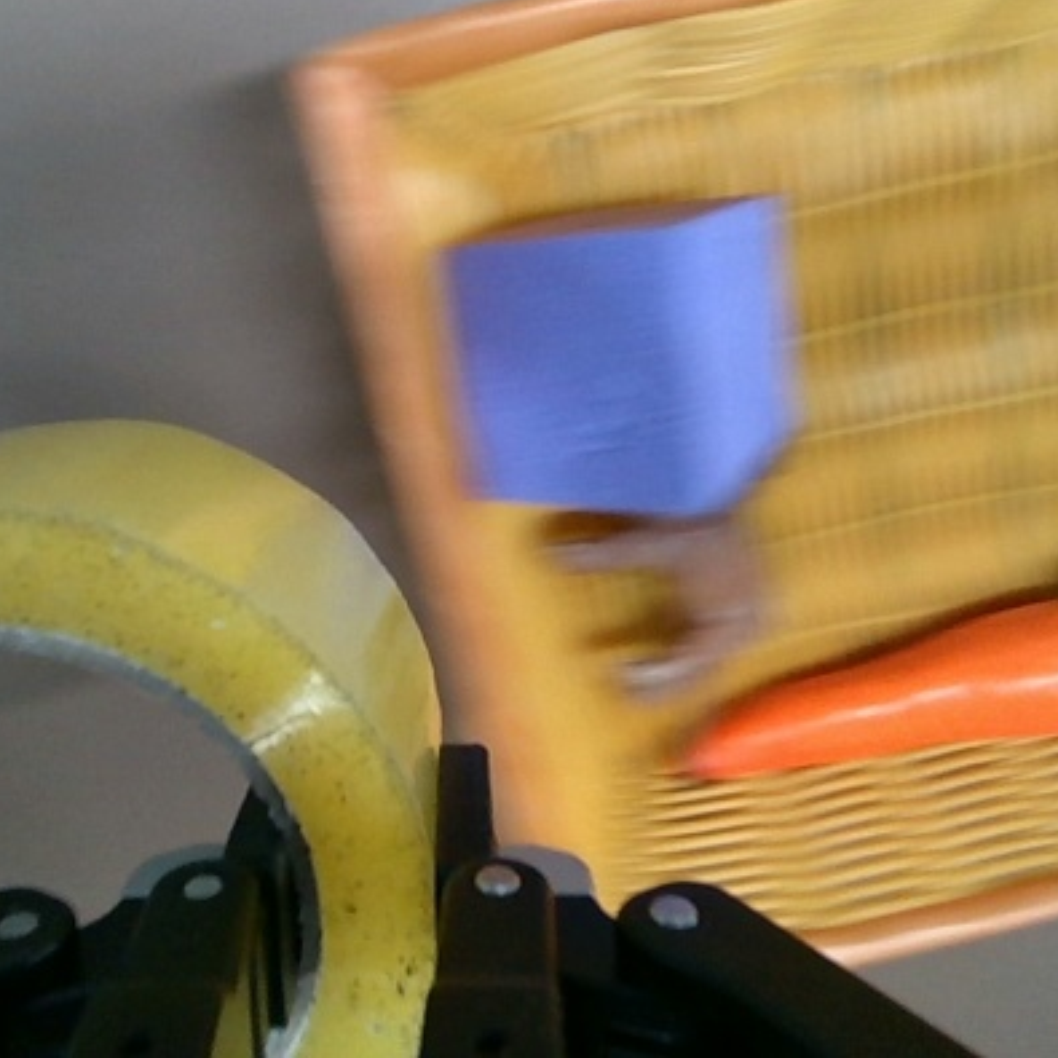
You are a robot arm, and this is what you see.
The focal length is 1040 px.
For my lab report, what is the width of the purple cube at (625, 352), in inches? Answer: Around 3.3in.
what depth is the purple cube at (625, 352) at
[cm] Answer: Around 22.0cm.
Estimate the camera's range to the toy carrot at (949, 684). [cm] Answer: Around 32.7cm.
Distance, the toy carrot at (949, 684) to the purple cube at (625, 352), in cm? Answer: Around 19.0cm.
